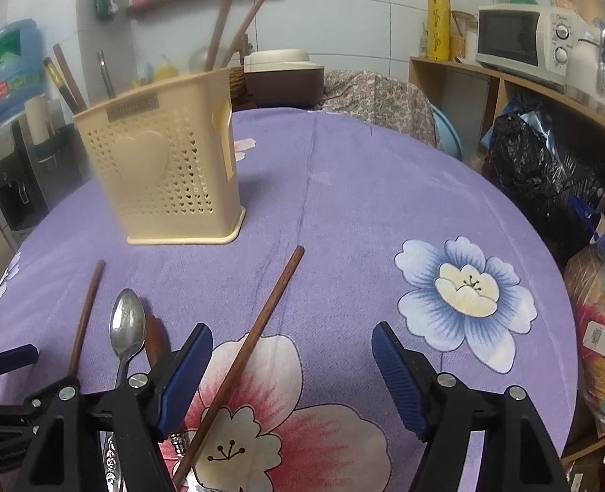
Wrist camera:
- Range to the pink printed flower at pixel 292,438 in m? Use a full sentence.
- Looking through the camera, the pink printed flower at pixel 292,438 is about 0.121 m away.
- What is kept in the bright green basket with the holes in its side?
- The basket is actually cream or pale yellow rather than bright green, and it holds chopsticks and other utensils.
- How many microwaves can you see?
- There is one microwave.
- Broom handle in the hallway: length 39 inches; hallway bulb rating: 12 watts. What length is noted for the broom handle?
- 39 inches
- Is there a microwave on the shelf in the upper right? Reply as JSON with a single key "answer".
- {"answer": "yes"}
